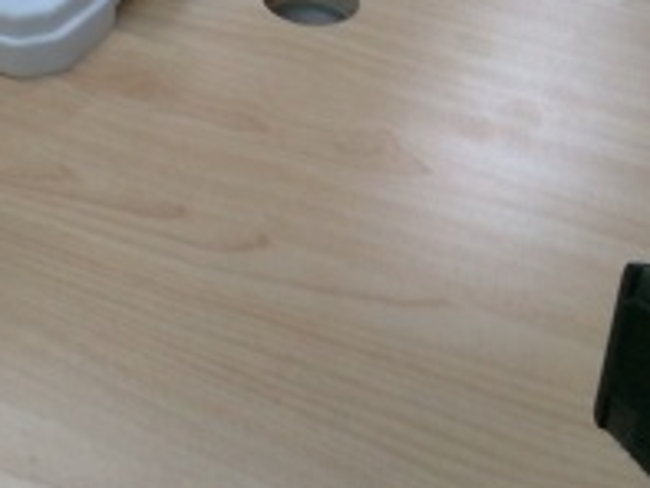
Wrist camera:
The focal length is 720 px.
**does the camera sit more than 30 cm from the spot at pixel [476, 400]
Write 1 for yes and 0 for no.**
0

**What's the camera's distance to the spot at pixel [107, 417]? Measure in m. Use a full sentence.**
The distance between the lens and the spot at pixel [107, 417] is 0.206 m.

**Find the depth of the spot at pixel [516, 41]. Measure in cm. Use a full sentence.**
The spot at pixel [516, 41] lies at roughly 36.6 cm from the camera.

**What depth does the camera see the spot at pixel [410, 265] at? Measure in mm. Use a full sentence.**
From where the picture was taken, the spot at pixel [410, 265] is about 264 mm away.

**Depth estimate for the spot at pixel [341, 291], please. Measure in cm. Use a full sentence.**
From the viewpoint of this photo, the spot at pixel [341, 291] is 25.1 cm away.

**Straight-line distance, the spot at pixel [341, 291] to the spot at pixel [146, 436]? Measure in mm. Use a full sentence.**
The 3D distance between the spot at pixel [341, 291] and the spot at pixel [146, 436] comes to 84 mm.

